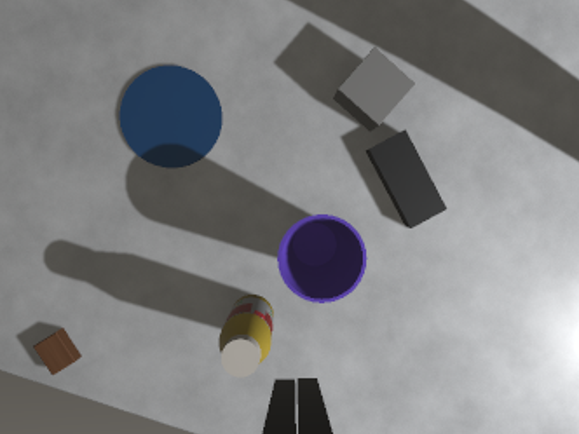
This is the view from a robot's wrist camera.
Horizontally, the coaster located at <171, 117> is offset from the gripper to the left.
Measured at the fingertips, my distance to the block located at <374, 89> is 346 millimeters.
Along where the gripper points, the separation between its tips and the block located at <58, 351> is 326 millimeters.
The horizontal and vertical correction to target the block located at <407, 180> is 112 millimeters right and 58 millimeters up.
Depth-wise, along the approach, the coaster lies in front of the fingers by 351 millimeters.
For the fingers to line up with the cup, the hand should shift 30 millimeters right.
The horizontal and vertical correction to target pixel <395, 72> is 93 millimeters right and 157 millimeters up.
